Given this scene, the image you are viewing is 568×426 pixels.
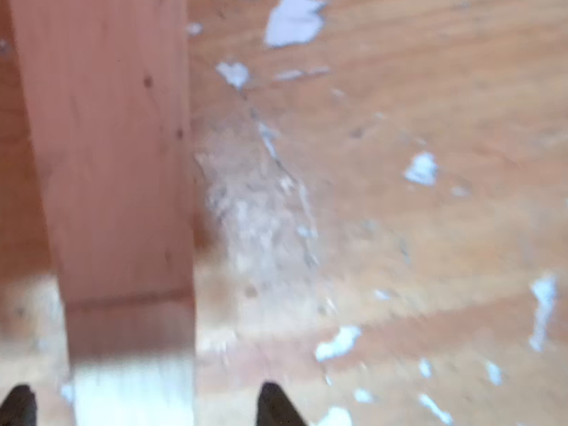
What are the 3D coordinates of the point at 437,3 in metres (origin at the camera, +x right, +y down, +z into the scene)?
(0.027, -0.036, 0.093)

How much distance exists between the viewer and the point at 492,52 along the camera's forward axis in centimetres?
10.3

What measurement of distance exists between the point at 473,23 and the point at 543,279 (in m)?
0.07

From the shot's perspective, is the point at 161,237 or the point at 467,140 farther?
the point at 467,140

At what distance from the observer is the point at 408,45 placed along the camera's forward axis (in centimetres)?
9.5

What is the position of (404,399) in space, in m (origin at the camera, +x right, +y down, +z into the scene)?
(0.028, 0.045, 0.147)

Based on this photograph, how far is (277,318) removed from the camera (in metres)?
0.12

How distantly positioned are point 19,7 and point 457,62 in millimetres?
82

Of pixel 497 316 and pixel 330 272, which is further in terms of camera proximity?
pixel 497 316

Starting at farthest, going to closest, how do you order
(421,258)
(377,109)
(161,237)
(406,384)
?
(406,384)
(421,258)
(377,109)
(161,237)

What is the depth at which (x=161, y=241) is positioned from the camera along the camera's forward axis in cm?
8.0

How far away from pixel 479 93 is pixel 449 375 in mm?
74

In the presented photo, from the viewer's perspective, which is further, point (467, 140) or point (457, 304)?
point (457, 304)

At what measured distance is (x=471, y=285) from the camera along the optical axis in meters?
0.13

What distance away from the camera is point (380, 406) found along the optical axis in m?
0.14

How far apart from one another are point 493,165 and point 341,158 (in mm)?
35

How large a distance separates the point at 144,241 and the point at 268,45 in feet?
0.13

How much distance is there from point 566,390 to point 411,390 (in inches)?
1.91

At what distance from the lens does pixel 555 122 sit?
0.386ft

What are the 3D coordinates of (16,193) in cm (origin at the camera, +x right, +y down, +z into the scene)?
(-5.1, -0.3, 8.0)

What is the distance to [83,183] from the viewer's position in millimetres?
70

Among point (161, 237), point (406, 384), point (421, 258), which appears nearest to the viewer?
point (161, 237)

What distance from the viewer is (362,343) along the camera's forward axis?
0.430ft
